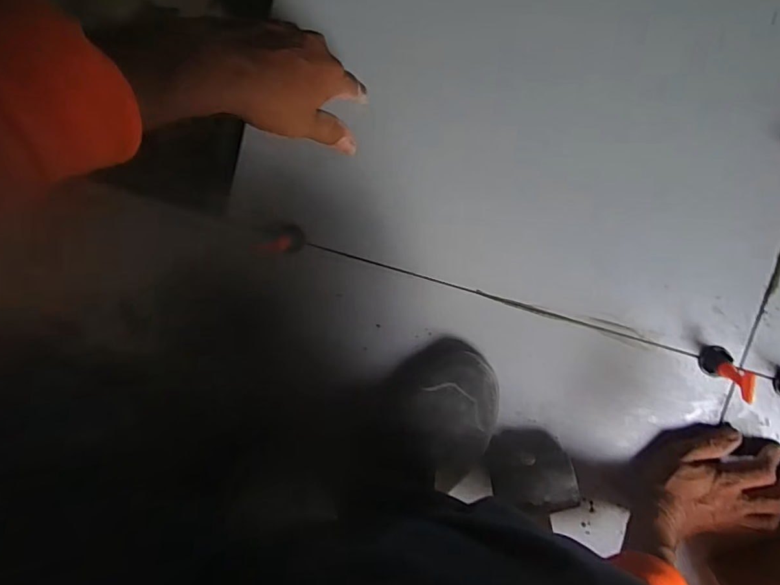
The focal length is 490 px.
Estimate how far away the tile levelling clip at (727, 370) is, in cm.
48.6
